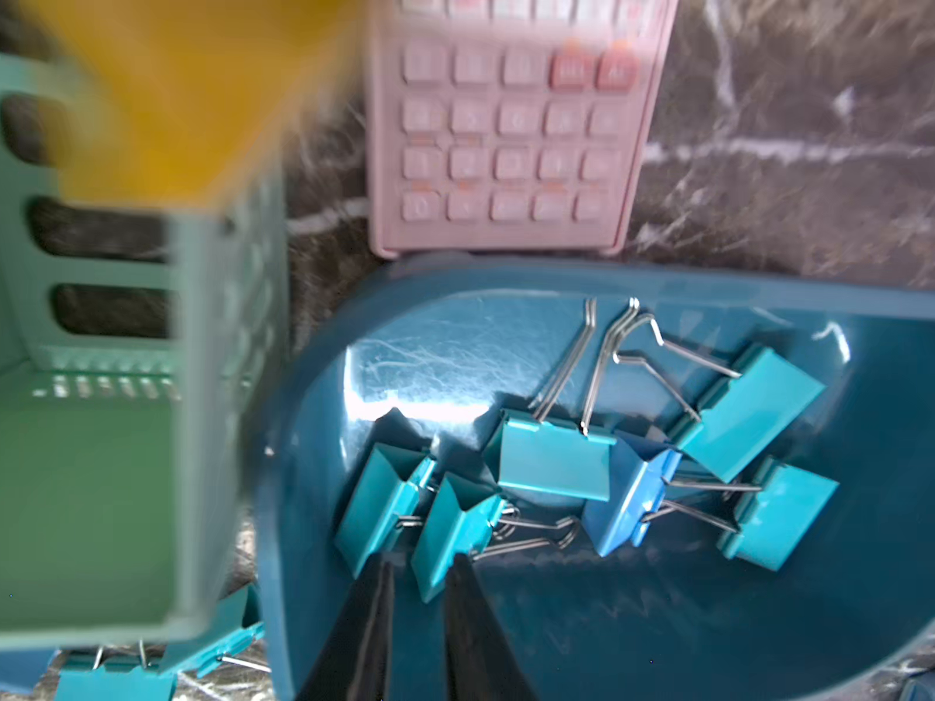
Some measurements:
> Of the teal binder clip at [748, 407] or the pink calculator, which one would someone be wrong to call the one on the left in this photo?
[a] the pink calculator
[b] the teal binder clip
b
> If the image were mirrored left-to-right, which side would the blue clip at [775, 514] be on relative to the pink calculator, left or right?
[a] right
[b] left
b
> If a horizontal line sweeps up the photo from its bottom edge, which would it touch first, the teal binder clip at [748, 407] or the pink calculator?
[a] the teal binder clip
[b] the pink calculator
a
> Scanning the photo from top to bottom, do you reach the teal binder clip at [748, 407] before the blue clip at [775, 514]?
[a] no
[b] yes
b
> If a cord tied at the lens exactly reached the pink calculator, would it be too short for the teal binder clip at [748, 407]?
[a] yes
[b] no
a
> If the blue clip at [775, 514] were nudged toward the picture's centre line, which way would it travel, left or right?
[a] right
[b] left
b
